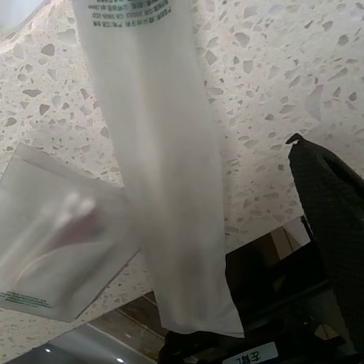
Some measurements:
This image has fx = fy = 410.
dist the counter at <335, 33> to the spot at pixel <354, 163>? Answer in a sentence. Taking depth into account, the counter at <335, 33> and the spot at pixel <354, 163> are 0.055 meters apart.
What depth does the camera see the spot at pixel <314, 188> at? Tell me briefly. The depth of the spot at pixel <314, 188> is 0.124 meters.
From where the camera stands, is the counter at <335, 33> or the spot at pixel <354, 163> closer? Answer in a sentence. In the comparison between the counter at <335, 33> and the spot at pixel <354, 163>, the closer to the camera is the counter at <335, 33>.
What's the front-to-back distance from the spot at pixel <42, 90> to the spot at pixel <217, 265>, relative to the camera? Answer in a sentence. Subtracting the depth of the spot at pixel <42, 90> from that of the spot at pixel <217, 265> gives 0.053 meters.
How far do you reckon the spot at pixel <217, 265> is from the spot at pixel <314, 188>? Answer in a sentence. Measured in 3D, the distance from the spot at pixel <217, 265> to the spot at pixel <314, 188> is 0.074 meters.
